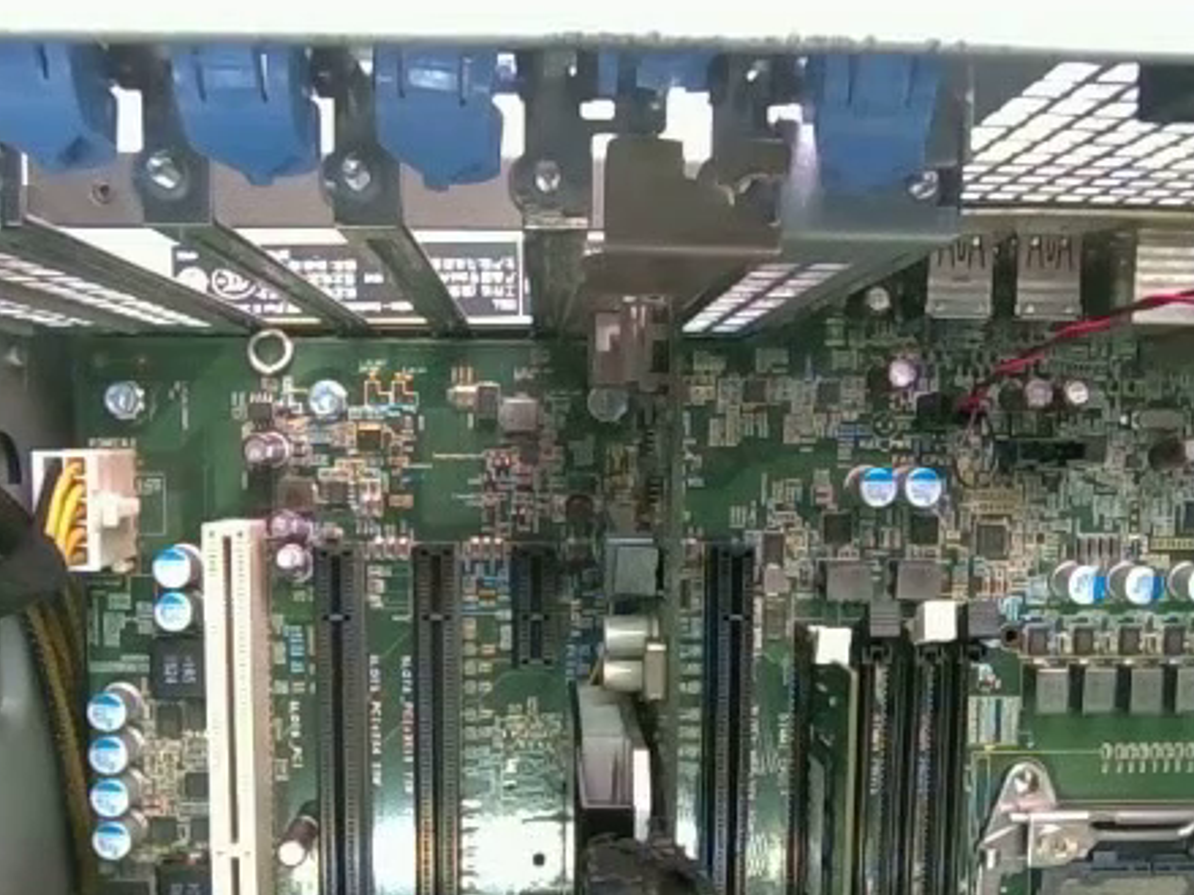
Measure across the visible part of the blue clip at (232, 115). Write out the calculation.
Real size ≈ 1.2 cm
Edge pixels: (183, 120), (313, 107)
Apparent size = √((313 - 183)² + (120 - 107)²) = 131 px
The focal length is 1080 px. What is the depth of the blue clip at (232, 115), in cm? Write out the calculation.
Distance from the camera = focal length × real size / apparent size = 1080 × 1.2 / 131 = 9.9 cm
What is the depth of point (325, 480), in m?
0.224
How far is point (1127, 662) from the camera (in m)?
0.233
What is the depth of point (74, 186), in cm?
11.5
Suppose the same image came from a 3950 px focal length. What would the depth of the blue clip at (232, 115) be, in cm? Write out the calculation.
Distance from the camera = focal length × real size / apparent size = 3950 × 1.2 / 131 = 36.2 cm
